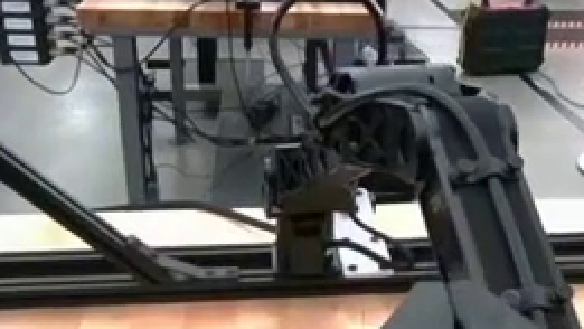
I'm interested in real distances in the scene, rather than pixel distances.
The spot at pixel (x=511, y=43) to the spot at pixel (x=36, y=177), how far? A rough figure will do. approx. 4.0 meters
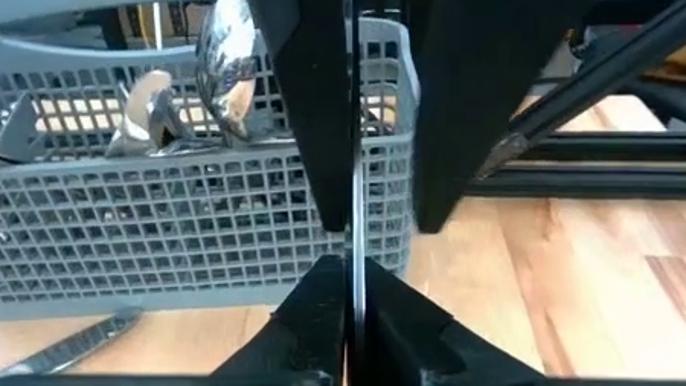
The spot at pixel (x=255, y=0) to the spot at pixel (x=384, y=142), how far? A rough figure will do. approx. 0.2 meters
